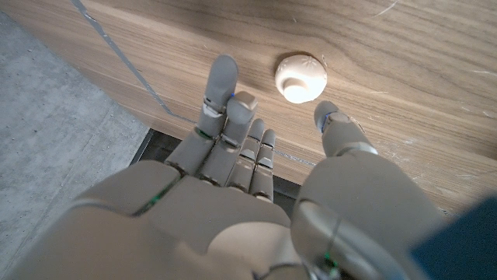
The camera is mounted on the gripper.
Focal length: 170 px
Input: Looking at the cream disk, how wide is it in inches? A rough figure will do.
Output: 2
